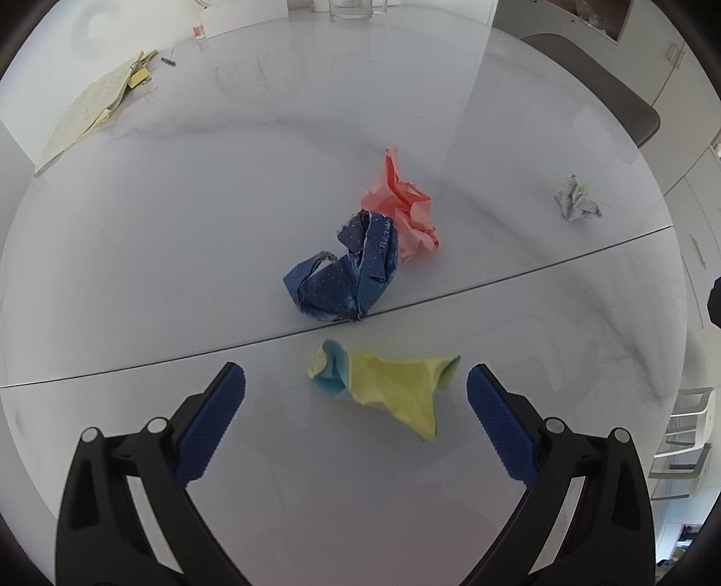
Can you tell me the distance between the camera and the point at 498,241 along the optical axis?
138 mm

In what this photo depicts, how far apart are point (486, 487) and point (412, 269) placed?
11.3 cm

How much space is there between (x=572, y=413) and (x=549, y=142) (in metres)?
0.23

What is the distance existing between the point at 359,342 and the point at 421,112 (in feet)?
0.61

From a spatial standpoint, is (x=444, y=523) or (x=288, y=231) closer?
(x=444, y=523)

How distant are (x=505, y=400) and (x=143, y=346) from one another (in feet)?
0.55

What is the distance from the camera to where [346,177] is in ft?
0.50

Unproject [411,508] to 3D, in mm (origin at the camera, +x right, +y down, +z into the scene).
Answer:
(25, 93, 92)

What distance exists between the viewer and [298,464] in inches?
3.92

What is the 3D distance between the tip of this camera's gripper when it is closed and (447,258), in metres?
0.07

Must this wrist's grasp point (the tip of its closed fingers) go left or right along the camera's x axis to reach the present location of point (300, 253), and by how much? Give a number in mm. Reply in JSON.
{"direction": "left", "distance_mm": 26}

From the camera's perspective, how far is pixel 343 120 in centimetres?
17.4

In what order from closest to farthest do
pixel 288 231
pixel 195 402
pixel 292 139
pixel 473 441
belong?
pixel 195 402
pixel 473 441
pixel 288 231
pixel 292 139

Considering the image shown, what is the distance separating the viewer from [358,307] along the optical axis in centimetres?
11.1

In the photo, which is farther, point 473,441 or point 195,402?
point 473,441

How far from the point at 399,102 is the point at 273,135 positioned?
10.7cm

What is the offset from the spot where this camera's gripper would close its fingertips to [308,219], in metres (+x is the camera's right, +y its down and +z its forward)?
(-0.023, -0.075, 0.011)

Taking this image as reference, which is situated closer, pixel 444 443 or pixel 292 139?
pixel 444 443

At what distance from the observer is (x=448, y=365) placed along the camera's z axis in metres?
0.10

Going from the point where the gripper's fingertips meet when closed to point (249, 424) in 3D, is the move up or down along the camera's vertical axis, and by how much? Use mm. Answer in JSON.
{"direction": "down", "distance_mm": 21}

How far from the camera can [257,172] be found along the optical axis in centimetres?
15.4

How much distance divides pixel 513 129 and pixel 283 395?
269mm

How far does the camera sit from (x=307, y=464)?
0.327 feet

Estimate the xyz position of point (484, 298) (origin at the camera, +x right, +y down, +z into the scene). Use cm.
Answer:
(6.5, 0.1, 12.6)

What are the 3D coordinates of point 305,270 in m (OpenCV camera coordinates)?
(-0.019, -0.010, 0.112)

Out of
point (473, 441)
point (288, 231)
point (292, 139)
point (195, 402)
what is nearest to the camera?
point (195, 402)

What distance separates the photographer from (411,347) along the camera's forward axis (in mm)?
118
